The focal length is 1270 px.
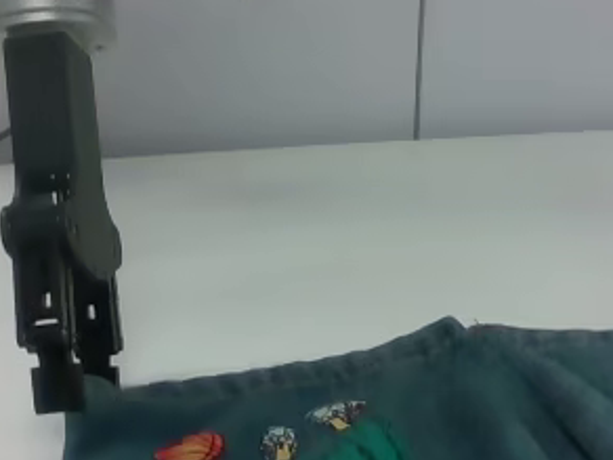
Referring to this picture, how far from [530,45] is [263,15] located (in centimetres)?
19.2

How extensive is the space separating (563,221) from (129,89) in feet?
1.024

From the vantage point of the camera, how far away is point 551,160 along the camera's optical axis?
85.9 cm

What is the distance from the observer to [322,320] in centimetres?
62.0

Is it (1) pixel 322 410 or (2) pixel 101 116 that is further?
(2) pixel 101 116

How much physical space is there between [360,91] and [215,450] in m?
0.444

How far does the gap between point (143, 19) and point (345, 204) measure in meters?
0.196

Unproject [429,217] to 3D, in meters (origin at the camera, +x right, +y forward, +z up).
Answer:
(0.073, 0.759, 0.008)

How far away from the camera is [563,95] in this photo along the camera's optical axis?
3.037ft

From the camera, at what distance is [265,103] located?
89.0cm

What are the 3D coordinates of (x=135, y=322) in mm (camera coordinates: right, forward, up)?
(-84, 623, -45)

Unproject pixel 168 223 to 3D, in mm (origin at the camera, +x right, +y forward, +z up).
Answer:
(-82, 754, 4)

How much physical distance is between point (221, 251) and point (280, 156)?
0.582ft

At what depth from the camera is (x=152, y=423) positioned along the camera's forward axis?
52.2 centimetres

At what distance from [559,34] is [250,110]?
0.225 meters

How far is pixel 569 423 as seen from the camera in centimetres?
49.8

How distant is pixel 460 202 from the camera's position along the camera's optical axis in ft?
2.567

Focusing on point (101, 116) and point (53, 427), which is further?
point (101, 116)

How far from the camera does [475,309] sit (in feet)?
2.075

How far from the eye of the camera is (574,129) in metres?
0.937
